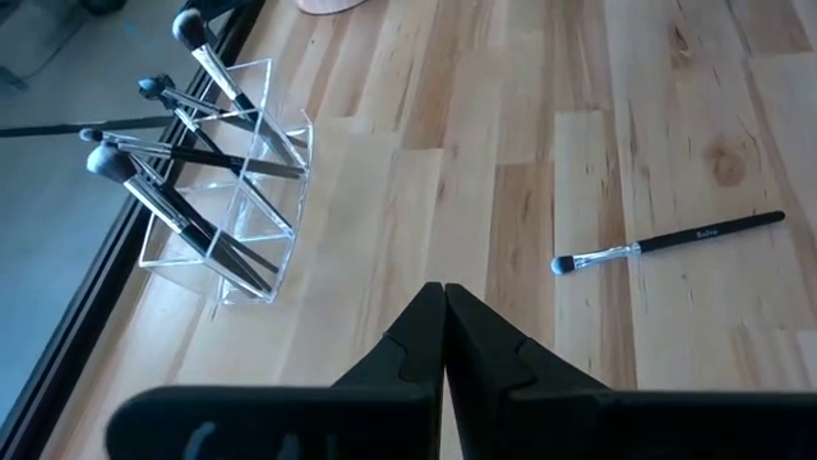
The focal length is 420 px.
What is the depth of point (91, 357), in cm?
33.7
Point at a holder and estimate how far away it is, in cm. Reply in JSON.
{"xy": [268, 202], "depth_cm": 33.2}
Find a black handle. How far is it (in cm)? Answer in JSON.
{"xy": [707, 231], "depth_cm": 25.0}
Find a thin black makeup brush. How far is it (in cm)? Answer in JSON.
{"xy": [566, 263], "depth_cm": 26.5}
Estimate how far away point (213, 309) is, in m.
0.33
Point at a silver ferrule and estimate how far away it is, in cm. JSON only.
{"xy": [202, 53], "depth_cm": 32.8}
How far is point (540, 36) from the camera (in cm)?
37.7
